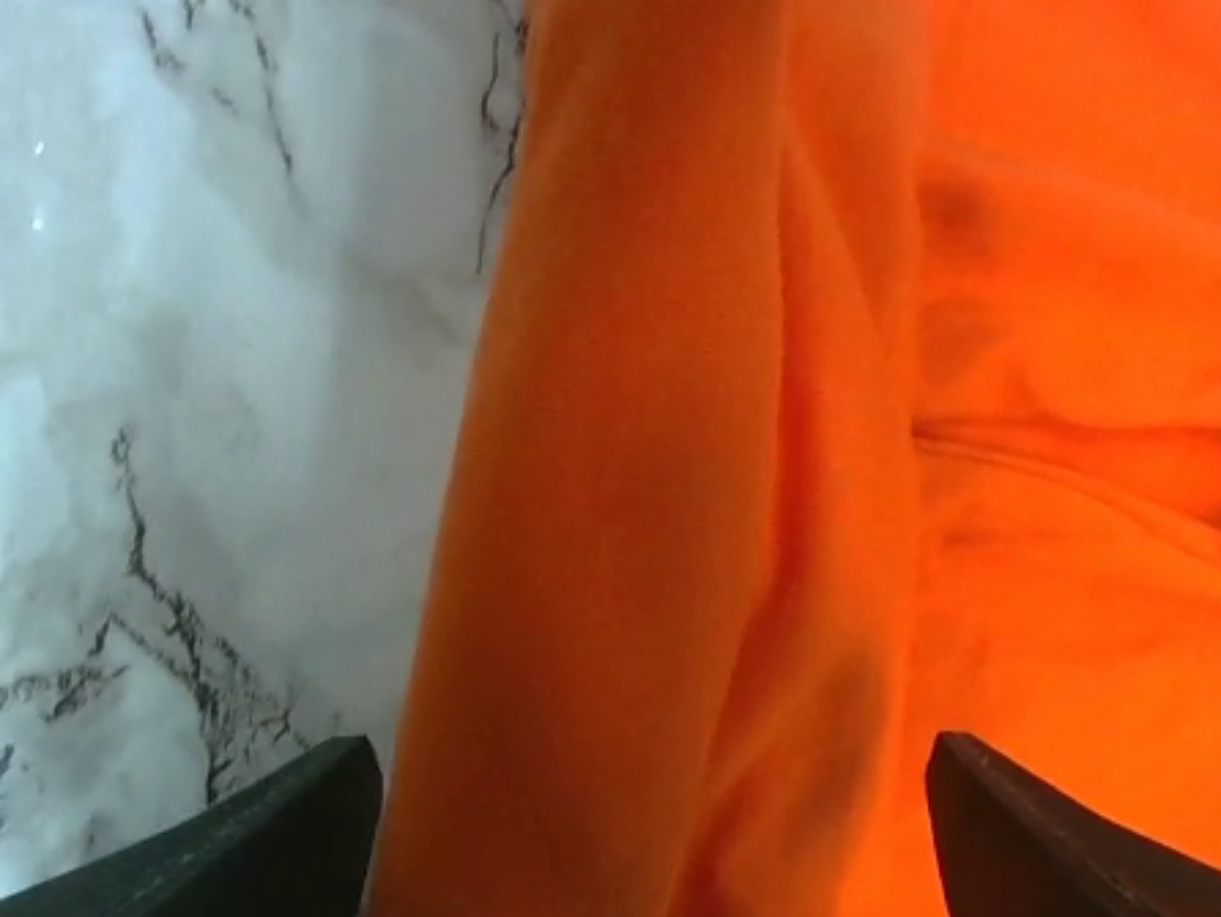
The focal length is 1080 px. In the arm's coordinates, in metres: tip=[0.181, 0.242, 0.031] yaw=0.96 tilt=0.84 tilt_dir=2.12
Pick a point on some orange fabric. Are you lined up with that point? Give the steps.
Orange fabric: at (1019, 351)
Where the gripper would land if lowered vertically: (645, 760)
Offset right in the picture ≈ 0.070 m
Offset up in the picture ≈ 0.059 m
Picture right, in the arm's axes = (cos(yaw), sin(yaw)) = (cos(0.96), sin(0.96)) = (0.574, 0.819)
Picture up, in the arm's axes = (-sin(yaw), cos(yaw)) = (-0.819, 0.574)
Move = offset right · picture right + offset up · picture up = 0.070 · (0.574, 0.819) + 0.059 · (-0.819, 0.574) = (-0.008, 0.091) m
New position = tip + move = (0.181, 0.242) + (-0.008, 0.091) = (0.173, 0.333) m
Length of the move = √((-0.008)² + 0.091²) = 0.091 m
Lined up (within 0.02 m)? 0.091 ≥ 0.02, so no
